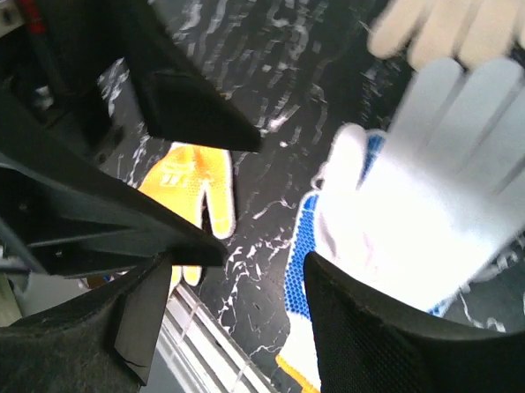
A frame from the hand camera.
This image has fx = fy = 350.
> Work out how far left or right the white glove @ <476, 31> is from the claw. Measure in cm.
16.2 to the right
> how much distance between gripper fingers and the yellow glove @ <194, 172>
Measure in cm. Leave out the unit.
26.0
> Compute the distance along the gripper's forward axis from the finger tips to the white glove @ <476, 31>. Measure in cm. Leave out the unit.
16.5
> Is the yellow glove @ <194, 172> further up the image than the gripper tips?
yes
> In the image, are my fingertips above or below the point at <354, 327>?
above
